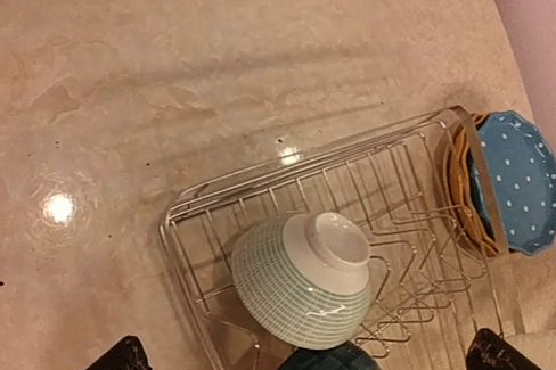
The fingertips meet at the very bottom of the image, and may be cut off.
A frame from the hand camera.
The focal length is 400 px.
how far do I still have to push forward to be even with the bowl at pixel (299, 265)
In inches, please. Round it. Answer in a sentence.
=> Moving straight along its axis, the tool tip reaches the level of the bowl at pixel (299, 265) after 5 in.
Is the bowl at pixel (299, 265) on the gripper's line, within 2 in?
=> no
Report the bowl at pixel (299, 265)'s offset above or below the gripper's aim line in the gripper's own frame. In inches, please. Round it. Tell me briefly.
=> Go 3 in down.
